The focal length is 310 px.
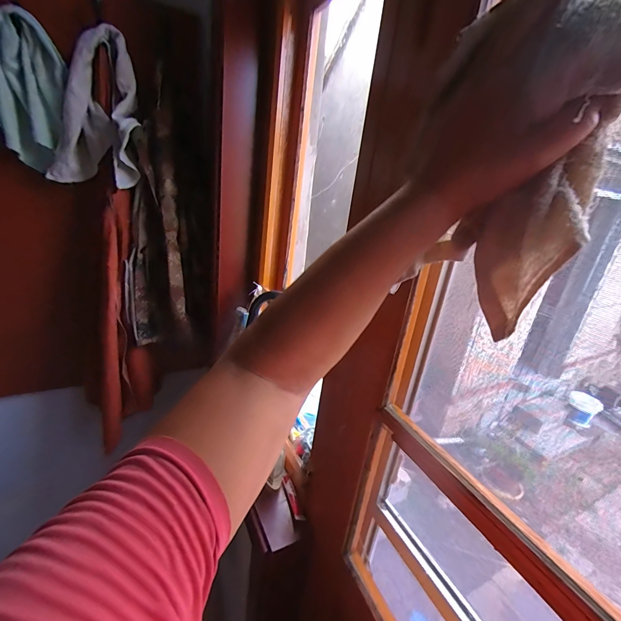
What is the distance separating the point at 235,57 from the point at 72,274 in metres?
0.926

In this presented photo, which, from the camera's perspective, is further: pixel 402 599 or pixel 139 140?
pixel 402 599

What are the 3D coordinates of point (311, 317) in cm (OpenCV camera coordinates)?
(0.1, 0.6, 27.2)

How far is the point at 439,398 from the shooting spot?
238.2 centimetres

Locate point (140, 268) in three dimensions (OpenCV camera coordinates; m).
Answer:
(-0.470, -0.116, 0.851)

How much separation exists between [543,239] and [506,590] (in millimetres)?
2156

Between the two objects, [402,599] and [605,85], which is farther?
[402,599]

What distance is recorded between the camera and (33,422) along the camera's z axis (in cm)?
100.8

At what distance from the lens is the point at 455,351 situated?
7.557 ft

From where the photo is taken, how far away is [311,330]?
273mm

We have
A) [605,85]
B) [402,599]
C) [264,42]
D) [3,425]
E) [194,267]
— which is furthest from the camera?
[402,599]

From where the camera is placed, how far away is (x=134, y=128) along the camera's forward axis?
0.709m

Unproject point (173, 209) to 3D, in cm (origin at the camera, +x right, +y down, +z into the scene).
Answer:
(-36.5, -27.1, 82.3)

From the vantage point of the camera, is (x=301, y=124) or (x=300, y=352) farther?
(x=301, y=124)

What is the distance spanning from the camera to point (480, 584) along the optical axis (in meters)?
1.643

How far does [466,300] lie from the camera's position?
216.8cm

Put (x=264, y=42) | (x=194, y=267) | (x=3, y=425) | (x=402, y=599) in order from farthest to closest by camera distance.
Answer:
(x=402, y=599)
(x=3, y=425)
(x=194, y=267)
(x=264, y=42)

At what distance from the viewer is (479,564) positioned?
5.565 ft

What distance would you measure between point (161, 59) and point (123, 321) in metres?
0.674

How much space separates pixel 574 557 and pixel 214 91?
284.2 cm

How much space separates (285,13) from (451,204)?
0.649 m

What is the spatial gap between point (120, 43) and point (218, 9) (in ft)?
0.794

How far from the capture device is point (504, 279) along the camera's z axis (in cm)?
26.7
